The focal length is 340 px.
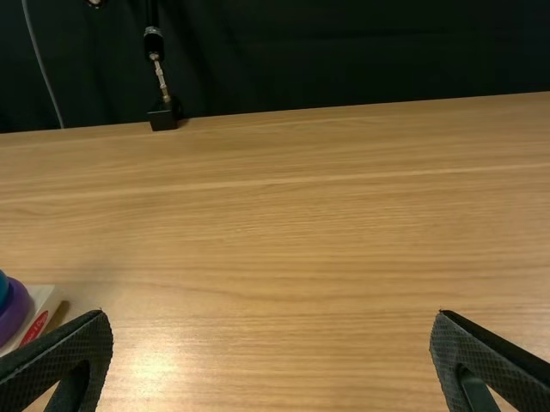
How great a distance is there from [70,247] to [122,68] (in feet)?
1.57

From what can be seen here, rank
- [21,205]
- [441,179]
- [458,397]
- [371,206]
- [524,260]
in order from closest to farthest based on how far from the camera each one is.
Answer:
[458,397], [524,260], [371,206], [441,179], [21,205]

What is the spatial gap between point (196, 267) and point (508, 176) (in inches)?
14.25

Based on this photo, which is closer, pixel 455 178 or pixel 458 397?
pixel 458 397

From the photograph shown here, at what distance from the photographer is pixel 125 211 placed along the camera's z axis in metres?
0.40

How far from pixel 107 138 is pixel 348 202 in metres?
0.44

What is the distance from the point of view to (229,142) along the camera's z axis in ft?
1.71

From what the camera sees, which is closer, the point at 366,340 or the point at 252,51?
the point at 366,340

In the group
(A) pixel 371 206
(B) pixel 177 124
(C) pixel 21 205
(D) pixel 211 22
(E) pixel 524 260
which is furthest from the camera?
(D) pixel 211 22

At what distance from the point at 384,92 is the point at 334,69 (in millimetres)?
111

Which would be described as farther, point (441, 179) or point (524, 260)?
point (441, 179)

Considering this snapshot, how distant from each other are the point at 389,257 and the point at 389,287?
0.03 meters

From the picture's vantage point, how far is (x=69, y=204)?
1.390 feet

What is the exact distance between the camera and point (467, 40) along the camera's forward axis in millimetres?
600

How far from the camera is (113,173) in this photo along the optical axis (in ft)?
1.57

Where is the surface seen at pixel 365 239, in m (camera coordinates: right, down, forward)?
(0.092, 0.030, 0.321)

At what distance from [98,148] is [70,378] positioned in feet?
1.80

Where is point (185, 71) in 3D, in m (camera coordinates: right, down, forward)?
(-0.176, -0.284, 0.691)

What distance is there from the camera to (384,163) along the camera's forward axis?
426 mm

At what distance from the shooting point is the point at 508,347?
0.224 ft

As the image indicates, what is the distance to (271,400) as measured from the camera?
8.37 inches

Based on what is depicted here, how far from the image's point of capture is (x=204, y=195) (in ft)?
1.34

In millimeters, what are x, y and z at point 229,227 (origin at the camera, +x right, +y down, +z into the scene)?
(-42, 22, 355)
